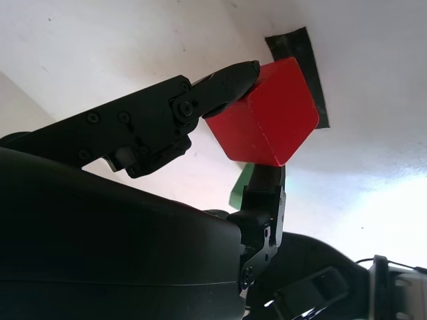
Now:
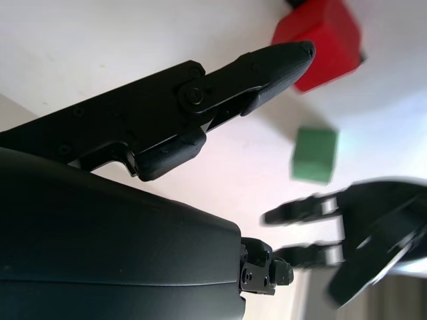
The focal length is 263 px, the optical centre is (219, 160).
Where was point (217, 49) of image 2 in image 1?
[184, 56]
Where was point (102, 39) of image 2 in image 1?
out of view
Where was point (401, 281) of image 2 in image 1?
hidden
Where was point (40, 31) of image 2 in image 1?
out of view
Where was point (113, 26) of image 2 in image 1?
out of view
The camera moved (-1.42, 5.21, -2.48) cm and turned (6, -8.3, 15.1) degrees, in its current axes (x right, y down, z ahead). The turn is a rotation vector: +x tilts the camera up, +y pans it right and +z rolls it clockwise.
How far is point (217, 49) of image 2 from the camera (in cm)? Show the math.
In image 1: (184, 56)
Lens distortion: small
Corrected for the turn = (184, 56) rotated by (-6, 8.3, -15.1) degrees = (201, 95)
Parallax in y = 95 − 49 = 46 px
Pixels from centre = 95 − 160 = -65 px
Depth = (focal length × move down − pixels from centre × move ahead) / parallax = (263 × 5.21 − (-65) × (-2.48)) / 46 = (1370.23 − 161.2) / 46 = 1209.03 / 46 = 26.3 cm
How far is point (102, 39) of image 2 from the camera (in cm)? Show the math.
In image 1: out of view, so can't triangulate
Depth by eye ≈ 30.6 cm
